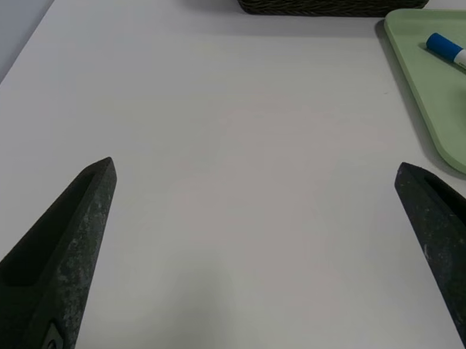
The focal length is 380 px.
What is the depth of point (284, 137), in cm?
34.1
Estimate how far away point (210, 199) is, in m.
0.30
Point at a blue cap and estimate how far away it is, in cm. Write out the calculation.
Location: (439, 45)
Edge pixels: (428, 38), (456, 54)
Span in the image = sqrt((456 - 428)^2 + (54 - 38)^2) = 32 px
Real span ≈ 3.4 cm
Depth = focal length * real span / span in the image = 380 * 3.4 / 32 = 40.4 cm
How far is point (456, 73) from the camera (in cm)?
39.7
